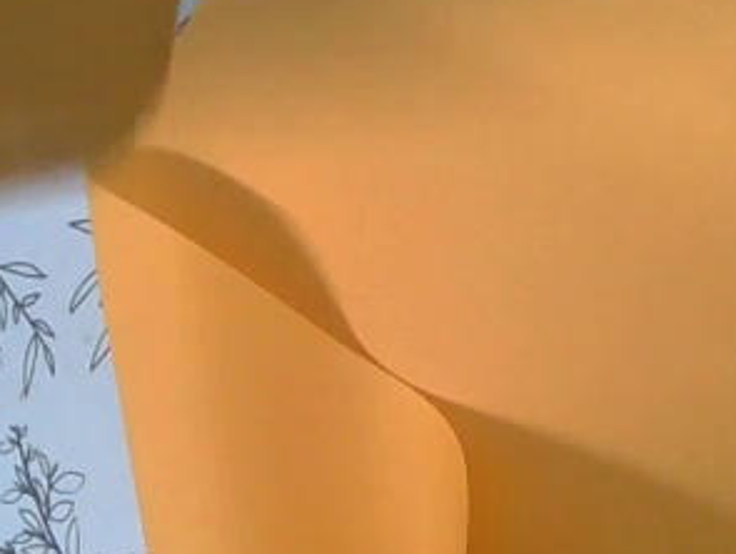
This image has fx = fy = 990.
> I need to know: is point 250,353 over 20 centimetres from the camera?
No.
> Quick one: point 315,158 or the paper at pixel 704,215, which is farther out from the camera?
Point 315,158.
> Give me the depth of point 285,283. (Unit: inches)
Around 4.4 inches.
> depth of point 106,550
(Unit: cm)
Around 11.8 centimetres.
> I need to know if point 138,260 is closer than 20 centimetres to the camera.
Yes.
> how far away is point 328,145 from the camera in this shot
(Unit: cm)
Around 11.2 centimetres.
